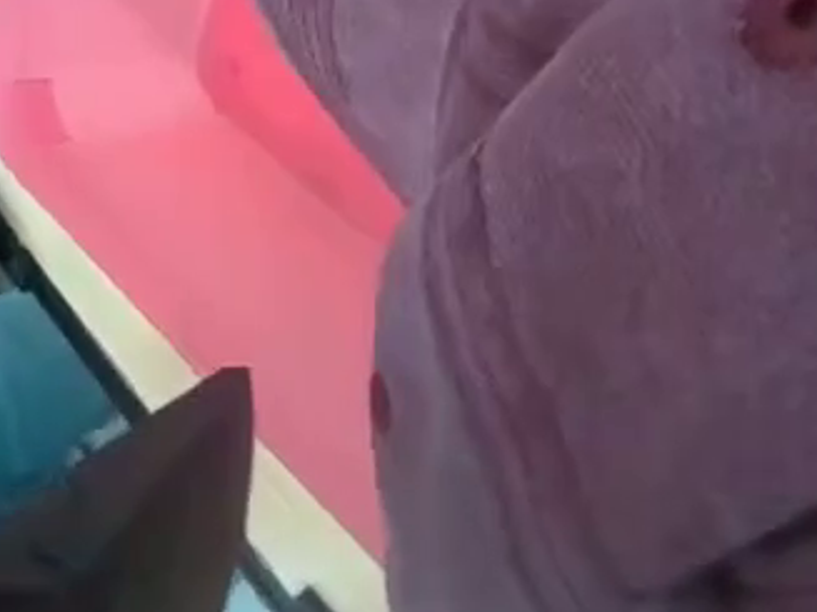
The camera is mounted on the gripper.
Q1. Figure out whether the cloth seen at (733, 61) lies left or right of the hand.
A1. Going by the photo, right.

